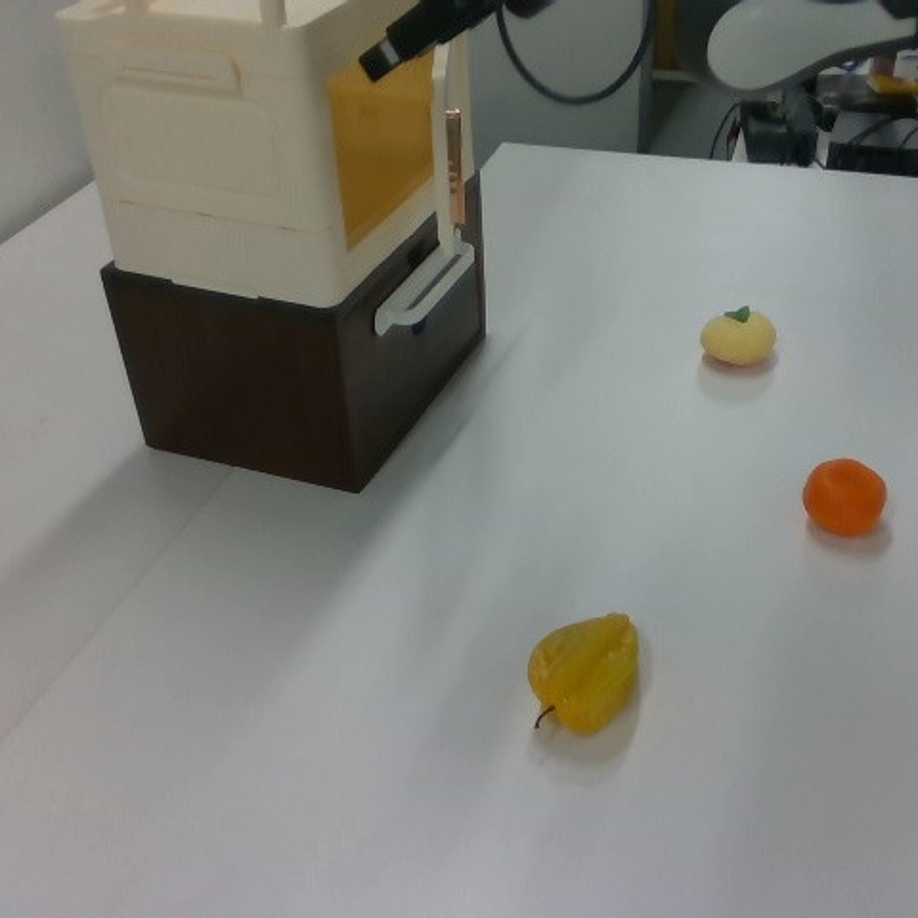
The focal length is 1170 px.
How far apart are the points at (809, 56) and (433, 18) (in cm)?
26.7
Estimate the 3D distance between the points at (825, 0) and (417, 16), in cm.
28.4
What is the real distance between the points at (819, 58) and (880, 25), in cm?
4.2
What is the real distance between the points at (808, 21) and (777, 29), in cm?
2.0
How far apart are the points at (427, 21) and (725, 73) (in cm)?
21.9
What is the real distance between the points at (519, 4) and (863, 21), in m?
0.245
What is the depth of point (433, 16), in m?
0.839
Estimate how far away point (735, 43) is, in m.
0.756
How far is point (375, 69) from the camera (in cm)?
88.9
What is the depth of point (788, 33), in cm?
75.0
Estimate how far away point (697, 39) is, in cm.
77.1
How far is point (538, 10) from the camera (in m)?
0.864
